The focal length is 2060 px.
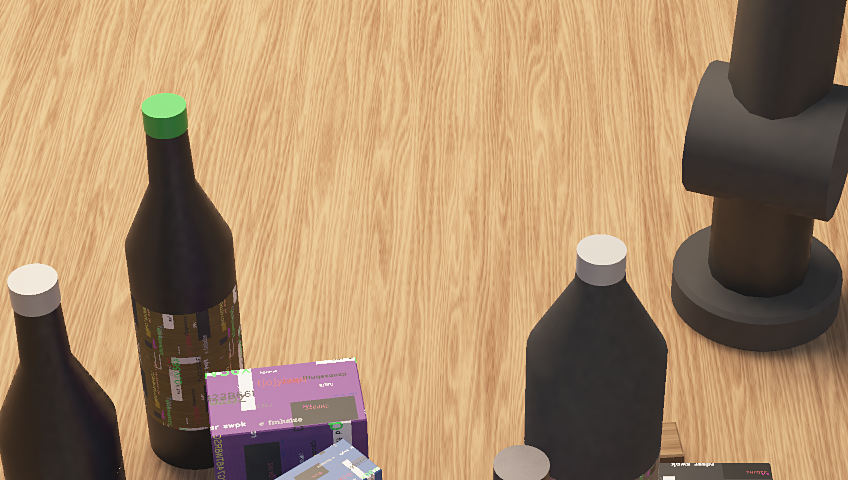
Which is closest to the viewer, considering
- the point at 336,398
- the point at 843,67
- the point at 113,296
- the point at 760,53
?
the point at 336,398

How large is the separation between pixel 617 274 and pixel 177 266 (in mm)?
342

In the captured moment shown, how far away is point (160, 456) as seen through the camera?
60.80 inches

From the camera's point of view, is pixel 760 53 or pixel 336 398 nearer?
pixel 336 398

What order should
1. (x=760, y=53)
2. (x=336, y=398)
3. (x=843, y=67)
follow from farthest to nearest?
(x=843, y=67)
(x=760, y=53)
(x=336, y=398)

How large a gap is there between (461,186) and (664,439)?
37.9 cm

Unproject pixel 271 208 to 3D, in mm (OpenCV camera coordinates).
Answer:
(-132, -27, 1792)

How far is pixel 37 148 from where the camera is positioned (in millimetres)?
1869

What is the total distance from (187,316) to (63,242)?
1.136 feet

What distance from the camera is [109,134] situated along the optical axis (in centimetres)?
188.5

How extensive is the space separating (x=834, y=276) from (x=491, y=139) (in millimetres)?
366

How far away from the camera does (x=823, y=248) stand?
1680 millimetres

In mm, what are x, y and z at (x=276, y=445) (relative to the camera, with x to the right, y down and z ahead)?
(-95, 133, 1335)

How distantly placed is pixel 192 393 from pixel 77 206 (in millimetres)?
364

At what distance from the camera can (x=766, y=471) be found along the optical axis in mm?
1468

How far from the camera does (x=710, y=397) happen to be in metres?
1.592

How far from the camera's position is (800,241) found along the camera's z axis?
5.280 ft

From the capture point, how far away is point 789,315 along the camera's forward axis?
161.4 cm

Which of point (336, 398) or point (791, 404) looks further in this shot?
point (791, 404)

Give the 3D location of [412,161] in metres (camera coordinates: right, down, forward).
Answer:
(-0.010, -0.070, 1.845)

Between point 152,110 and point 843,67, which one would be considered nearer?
point 152,110

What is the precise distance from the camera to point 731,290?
1639 millimetres

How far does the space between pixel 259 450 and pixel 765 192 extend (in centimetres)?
45.9
